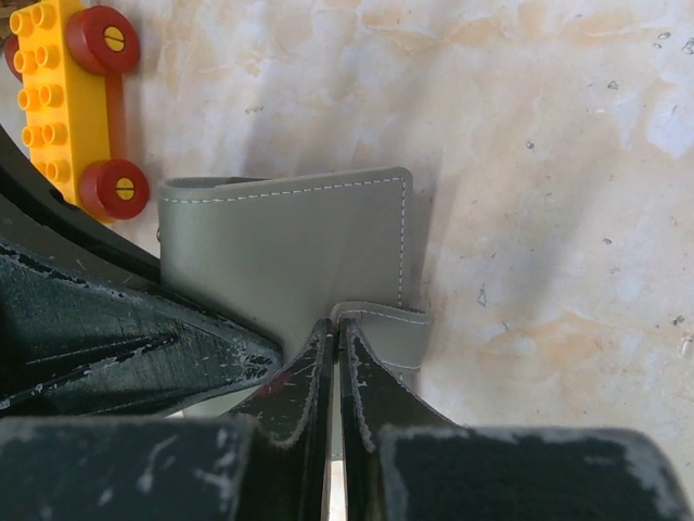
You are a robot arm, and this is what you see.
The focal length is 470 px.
what depth is point 525,351 at
A) 14.9 cm
B) 24.6 cm
A) 14.9 cm
what depth is point 512,164 at
A) 9.4 cm
B) 22.2 cm
C) 14.5 cm
D) 6.1 cm
C) 14.5 cm
what depth is point 306,218 at
A) 13.6 cm
B) 25.0 cm
C) 7.4 cm
A) 13.6 cm
what depth is point 88,115 at
A) 20.7 cm
B) 5.5 cm
C) 40.3 cm
D) 10.6 cm
A) 20.7 cm
what depth is point 614,318 at
A) 4.3 cm
B) 9.2 cm
C) 6.3 cm
D) 13.6 cm
D) 13.6 cm
